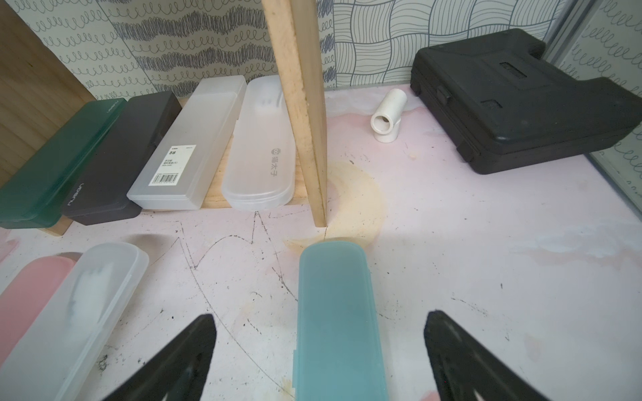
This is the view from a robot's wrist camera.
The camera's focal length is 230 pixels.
Tell me the distance from the viewpoint to the black case @ 518,116. (Unit: centimeters) Round it. Answer: 27
Any idea how far the labelled frosted case @ 172,182 is from the barcode label @ 179,153 (centimeters)? Round it. Answer: 4
Estimate the distance from the camera to the barcode label @ 179,153. (Unit: centimeters) Round it. Answer: 26
